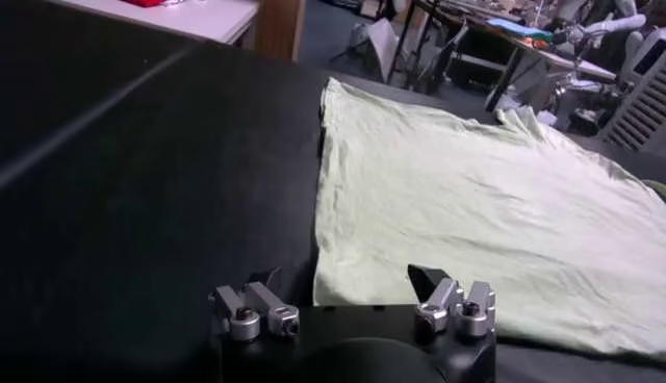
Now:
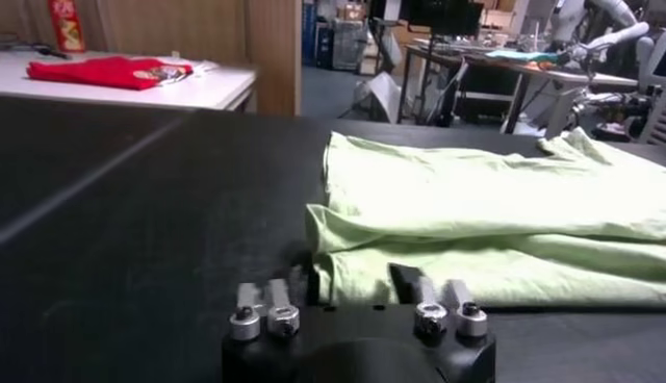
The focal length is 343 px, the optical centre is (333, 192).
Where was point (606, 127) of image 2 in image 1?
[582, 113]
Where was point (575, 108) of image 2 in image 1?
[557, 91]
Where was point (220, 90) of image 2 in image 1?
[224, 19]
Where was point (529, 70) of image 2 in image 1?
[523, 45]
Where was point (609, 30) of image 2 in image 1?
[610, 16]
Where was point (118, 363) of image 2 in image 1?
[167, 241]
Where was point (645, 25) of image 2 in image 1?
[643, 18]
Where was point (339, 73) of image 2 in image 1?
[339, 9]
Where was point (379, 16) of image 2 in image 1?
out of view
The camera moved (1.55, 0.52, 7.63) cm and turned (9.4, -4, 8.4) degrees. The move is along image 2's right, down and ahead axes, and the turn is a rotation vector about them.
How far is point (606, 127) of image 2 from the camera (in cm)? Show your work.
In image 1: (582, 113)
Lens distortion: small
Without the rotation = (582, 113) rotated by (-9.4, 4, -8.4) degrees = (601, 130)
Disparity in x = 601 - 606 = -5 px, too small to triangulate
Depth ≈ 280.2 cm
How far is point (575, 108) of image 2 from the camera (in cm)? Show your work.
In image 1: (557, 91)
Lens distortion: small
Without the rotation = (557, 91) rotated by (-9.4, 4, -8.4) degrees = (569, 113)
Disparity in x = 569 - 575 = -6 px, too small to triangulate
Depth ≈ 187.1 cm
